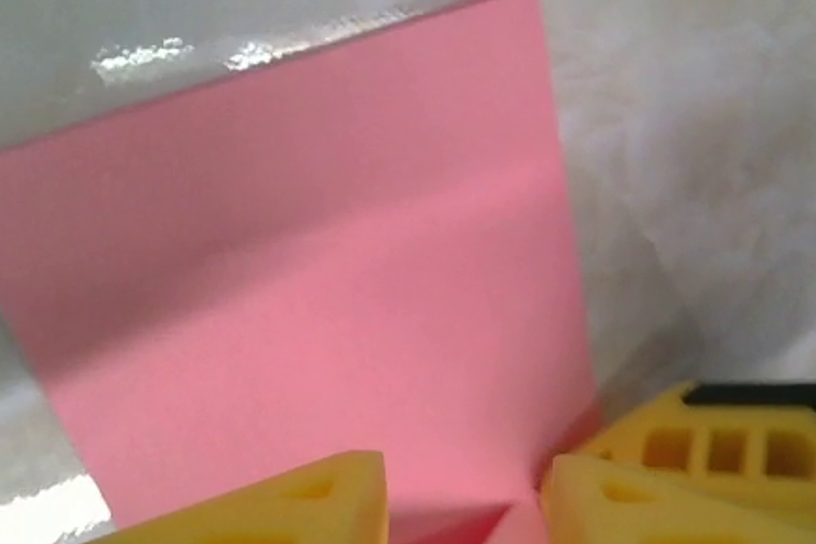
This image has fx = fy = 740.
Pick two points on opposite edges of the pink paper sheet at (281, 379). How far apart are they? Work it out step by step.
Actual size ~ 9.7 cm
Edges: (76, 443), (579, 288)
Size in pixels = sqrt((579 - 76)**2 + (443 - 288)**2) = 526 px
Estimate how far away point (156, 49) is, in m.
0.10
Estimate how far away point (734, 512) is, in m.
0.07
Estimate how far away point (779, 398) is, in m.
0.14
